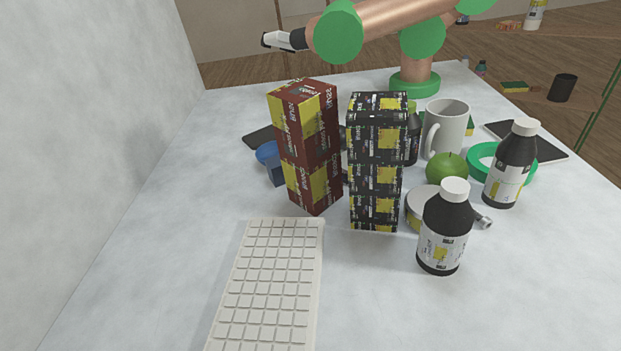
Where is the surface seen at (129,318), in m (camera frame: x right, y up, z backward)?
(-0.245, -0.194, -0.400)

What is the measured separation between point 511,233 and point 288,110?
14.51 inches

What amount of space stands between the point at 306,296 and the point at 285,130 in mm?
228

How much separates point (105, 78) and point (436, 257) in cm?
64.3

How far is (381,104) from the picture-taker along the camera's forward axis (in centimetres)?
36.4

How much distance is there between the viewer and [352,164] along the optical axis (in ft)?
1.285

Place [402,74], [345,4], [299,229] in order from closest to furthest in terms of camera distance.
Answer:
[299,229]
[345,4]
[402,74]

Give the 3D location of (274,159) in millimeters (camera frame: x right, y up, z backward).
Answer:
(-69, 30, -570)

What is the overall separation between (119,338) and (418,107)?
752 millimetres

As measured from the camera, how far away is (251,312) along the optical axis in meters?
0.369

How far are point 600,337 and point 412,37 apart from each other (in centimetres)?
64.1

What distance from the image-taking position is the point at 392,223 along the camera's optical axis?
44.6 cm

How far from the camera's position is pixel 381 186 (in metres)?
0.405

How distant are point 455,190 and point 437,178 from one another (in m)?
0.173

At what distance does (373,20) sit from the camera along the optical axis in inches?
24.22

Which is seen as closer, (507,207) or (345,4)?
(507,207)

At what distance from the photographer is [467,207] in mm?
334

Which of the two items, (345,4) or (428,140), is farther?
(345,4)

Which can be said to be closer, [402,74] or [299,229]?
[299,229]

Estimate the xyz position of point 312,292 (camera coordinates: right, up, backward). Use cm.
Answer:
(0.2, -15.2, -38.4)

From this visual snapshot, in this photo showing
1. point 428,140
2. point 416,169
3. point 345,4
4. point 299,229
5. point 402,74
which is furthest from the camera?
point 402,74

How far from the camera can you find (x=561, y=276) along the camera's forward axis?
37.5cm

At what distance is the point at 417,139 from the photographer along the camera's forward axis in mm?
547
